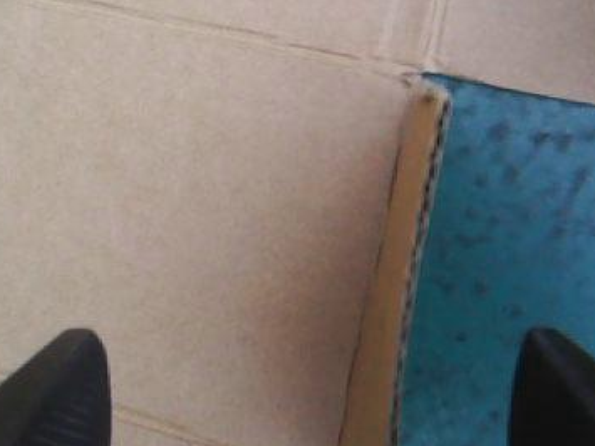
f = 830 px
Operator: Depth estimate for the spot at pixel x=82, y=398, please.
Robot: 0.109 m
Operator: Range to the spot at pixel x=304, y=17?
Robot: 0.199 m
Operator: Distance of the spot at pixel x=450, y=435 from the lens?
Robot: 0.195 m
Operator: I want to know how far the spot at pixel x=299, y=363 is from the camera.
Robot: 0.202 m
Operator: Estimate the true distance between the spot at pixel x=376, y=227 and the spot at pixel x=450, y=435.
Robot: 0.051 m
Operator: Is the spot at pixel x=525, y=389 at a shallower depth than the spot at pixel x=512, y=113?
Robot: yes
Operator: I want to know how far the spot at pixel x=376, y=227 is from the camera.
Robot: 0.197 m
